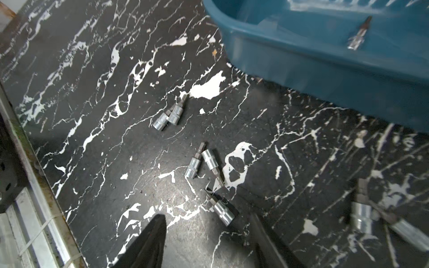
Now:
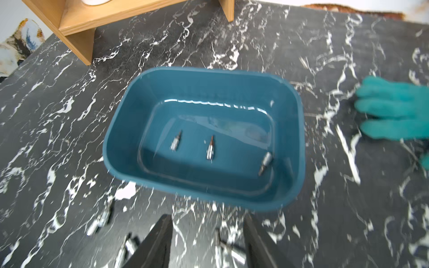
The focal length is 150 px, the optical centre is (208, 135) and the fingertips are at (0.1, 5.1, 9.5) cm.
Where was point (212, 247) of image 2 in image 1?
[345, 200]
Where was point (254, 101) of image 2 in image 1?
out of view
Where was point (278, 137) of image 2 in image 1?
out of view
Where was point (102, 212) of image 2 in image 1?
[173, 108]
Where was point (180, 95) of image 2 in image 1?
out of view
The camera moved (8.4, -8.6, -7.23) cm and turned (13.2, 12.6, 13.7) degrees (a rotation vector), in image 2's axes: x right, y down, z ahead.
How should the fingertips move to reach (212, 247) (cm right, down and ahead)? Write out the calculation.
In image 1: (345, 200)
Lens distortion: small
With the camera's turn undone = (345, 200) rotated by (-13.2, -12.6, -13.7) degrees = (317, 200)
Parallax in x = 317 − 212 = 105 px
Pixels from centre = 317 − 208 = 109 px
Depth = (focal length × move right − pixels from centre × move ahead) ÷ parallax = (150 × 8.4 − 109 × (-7.23)) ÷ 105 = (1260 − (-788.07)) ÷ 105 = 2048.07 ÷ 105 = 19.5 cm
Right of the camera ≈ 0.6 cm
Down from the camera ≈ 13.6 cm
Offset = (right, down, depth) − fingertips = (0.6, 13.6, 19.5) − (0.1, 5.1, 9.5) = (0.5, 8.5, 10.0) cm
Between the fingers? no
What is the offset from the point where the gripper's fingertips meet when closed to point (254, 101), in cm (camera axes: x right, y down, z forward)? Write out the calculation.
In image 1: out of view, so can't triangulate
Depth ≈ 24.8 cm
Right of the camera ≈ 7.7 cm
Down from the camera ≈ -5.2 cm
Offset = (right, down, depth) − fingertips = (7.7, -5.2, 24.8) − (0.1, 5.1, 9.5) = (7.6, -10.3, 15.3) cm
Between the fingers? no
